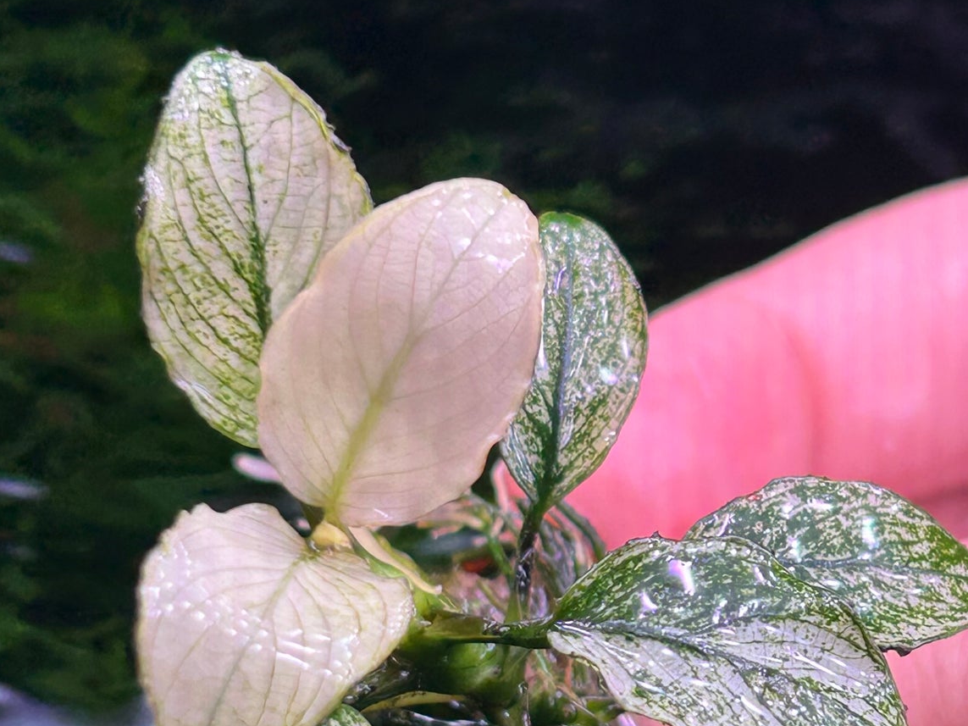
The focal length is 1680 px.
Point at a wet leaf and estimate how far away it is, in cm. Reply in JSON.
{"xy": [237, 224], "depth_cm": 7.5}
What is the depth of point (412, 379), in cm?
7.0
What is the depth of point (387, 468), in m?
0.074
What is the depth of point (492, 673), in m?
0.084
